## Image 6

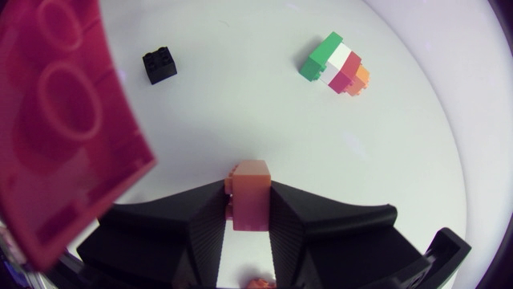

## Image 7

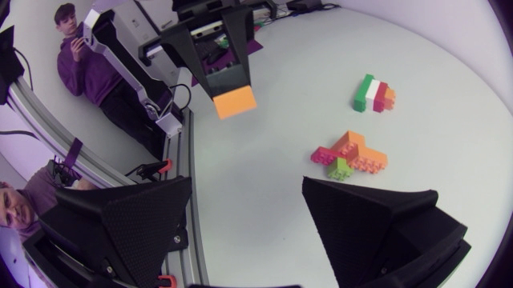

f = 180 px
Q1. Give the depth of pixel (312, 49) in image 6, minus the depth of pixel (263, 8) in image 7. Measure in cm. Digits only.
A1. 6.4

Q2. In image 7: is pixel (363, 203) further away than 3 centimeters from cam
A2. yes

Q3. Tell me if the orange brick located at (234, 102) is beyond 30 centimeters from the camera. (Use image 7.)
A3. no

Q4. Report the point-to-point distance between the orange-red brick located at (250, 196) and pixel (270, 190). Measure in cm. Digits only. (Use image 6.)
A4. 1.3

